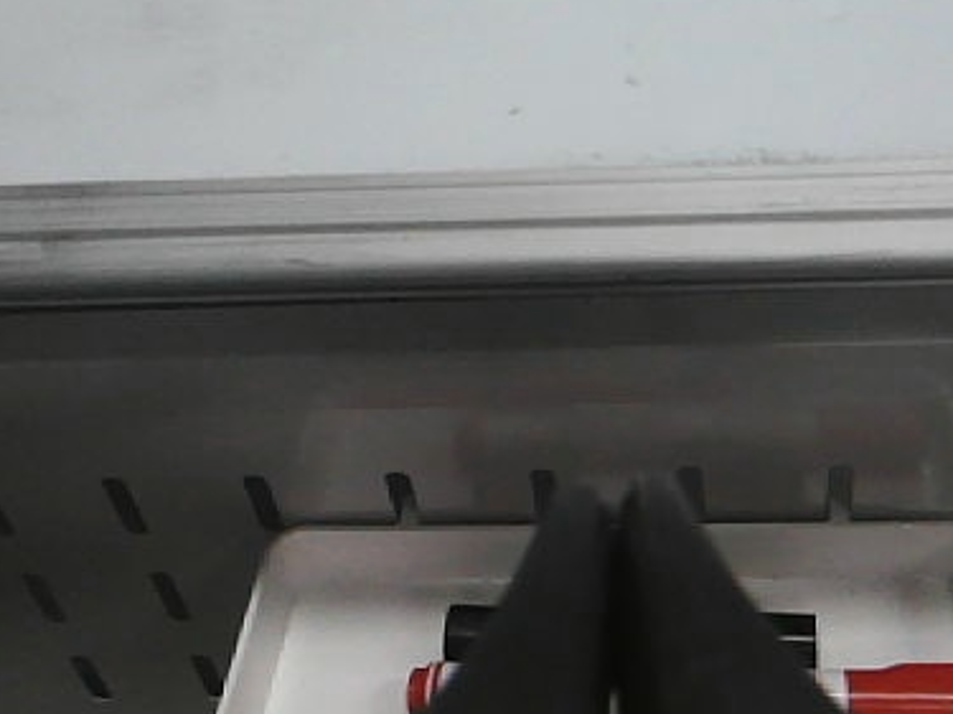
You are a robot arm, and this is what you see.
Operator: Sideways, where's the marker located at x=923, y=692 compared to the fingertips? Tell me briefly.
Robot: Approximately 80 mm to the right.
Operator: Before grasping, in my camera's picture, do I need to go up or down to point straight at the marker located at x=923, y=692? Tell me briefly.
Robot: Go down.
